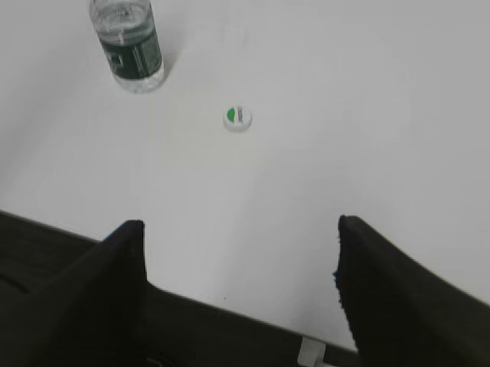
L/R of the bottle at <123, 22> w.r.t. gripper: Left
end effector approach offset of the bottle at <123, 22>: 0.28 m
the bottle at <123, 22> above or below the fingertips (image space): Above
